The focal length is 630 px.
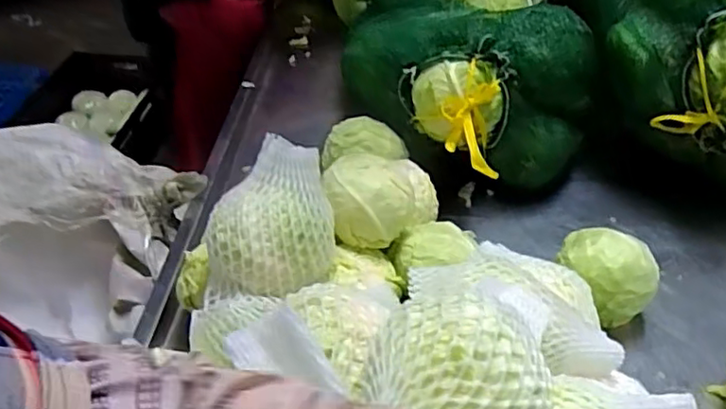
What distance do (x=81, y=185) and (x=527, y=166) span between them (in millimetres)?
585

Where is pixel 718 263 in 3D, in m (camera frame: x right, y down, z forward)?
(0.463, 0.077, 0.825)

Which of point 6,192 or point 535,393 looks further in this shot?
point 6,192

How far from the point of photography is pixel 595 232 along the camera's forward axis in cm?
72.4

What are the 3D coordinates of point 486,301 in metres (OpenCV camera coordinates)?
(0.089, 0.070, 0.457)

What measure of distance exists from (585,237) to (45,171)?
0.66 m

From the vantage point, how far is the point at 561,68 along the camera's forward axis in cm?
81.3

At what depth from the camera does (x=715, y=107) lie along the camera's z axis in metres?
0.78

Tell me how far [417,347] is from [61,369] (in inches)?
9.11

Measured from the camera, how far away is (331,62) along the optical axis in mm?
1122

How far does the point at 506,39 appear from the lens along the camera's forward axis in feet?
2.65

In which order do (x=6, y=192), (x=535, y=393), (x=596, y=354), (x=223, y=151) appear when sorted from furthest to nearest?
(x=223, y=151)
(x=6, y=192)
(x=596, y=354)
(x=535, y=393)

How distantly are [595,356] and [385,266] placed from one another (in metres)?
0.23

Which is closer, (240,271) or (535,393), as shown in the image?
(535,393)

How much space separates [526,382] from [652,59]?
57.5 cm

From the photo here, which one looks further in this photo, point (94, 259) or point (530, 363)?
point (94, 259)

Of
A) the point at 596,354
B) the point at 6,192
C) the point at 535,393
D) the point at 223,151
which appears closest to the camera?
the point at 535,393

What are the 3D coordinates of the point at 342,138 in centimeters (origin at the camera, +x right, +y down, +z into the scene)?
(-2.7, -8.7, 84.4)

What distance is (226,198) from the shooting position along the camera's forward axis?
0.62m

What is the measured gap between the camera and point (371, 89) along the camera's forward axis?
861 mm

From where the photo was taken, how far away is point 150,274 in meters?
0.77

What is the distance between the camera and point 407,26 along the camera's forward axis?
84.1cm

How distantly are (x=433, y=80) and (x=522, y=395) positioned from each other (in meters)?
0.47
